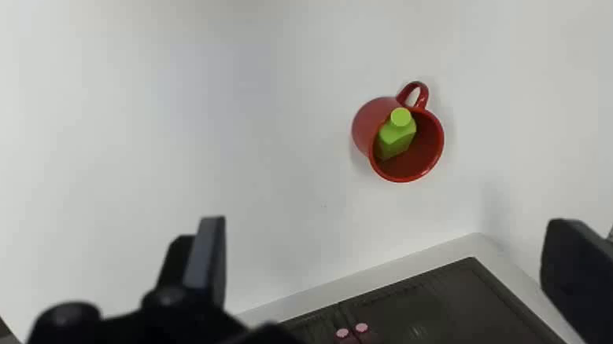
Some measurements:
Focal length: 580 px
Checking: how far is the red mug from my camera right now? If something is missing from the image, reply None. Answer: ~26.5 inches
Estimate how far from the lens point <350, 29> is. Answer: ~26.2 inches
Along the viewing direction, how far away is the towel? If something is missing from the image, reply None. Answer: None
